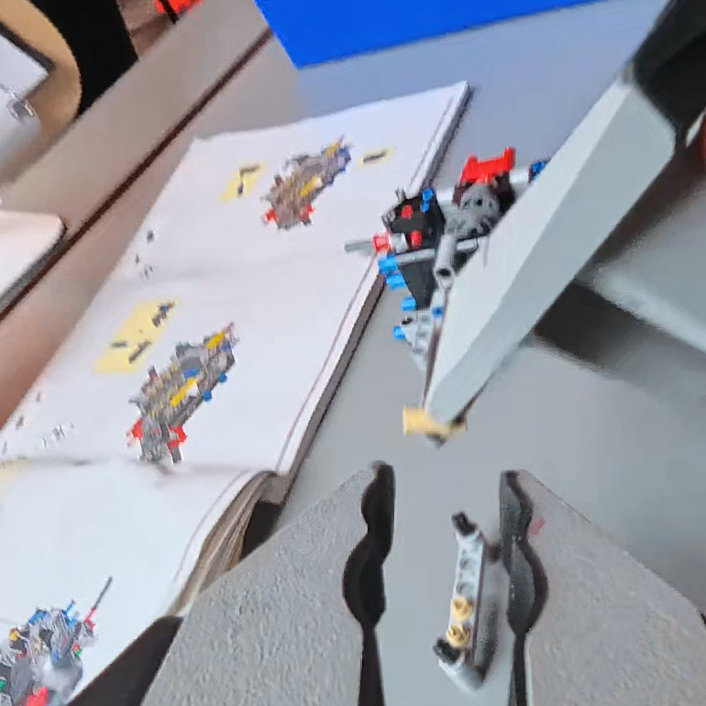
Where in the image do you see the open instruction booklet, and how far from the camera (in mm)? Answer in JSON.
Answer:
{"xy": [237, 274], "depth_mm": 407}

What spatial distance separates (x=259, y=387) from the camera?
1.076ft

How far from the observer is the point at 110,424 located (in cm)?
36.2

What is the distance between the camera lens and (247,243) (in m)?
0.43

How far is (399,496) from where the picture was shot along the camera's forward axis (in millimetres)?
253

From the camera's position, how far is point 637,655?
0.08 meters

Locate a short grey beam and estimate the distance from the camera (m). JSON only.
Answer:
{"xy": [472, 602], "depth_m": 0.196}

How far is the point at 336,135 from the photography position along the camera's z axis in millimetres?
472

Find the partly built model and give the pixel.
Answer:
[442, 231]

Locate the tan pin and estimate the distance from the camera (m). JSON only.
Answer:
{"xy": [430, 422], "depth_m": 0.138}

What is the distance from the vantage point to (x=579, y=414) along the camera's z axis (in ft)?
0.80

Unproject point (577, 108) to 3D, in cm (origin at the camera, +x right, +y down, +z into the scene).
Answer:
(11.1, -10.8, 38.2)

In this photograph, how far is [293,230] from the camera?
414 mm
